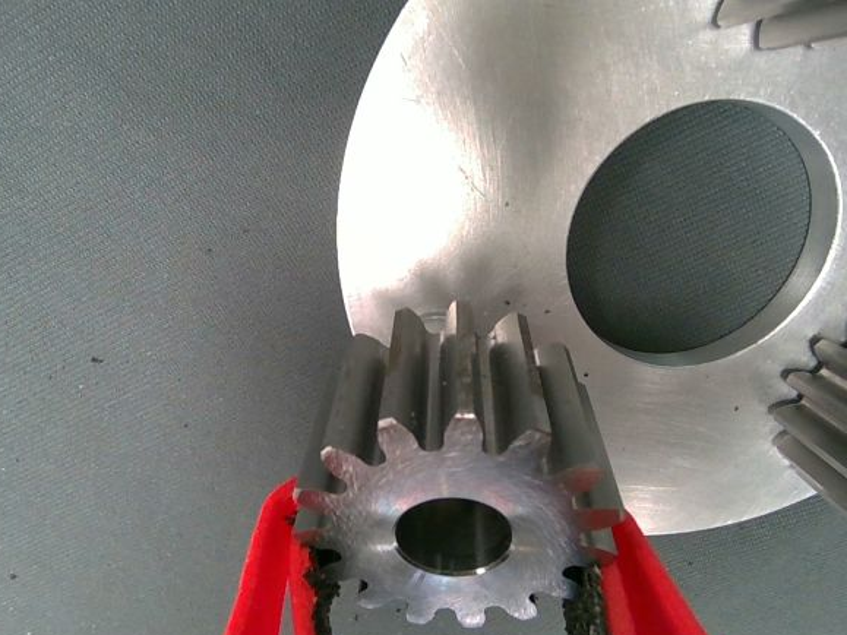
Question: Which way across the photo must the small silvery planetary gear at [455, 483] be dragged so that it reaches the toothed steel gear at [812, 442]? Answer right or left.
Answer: right

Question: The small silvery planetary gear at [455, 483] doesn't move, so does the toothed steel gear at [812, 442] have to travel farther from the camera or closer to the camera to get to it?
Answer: closer

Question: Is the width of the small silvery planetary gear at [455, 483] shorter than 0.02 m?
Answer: no

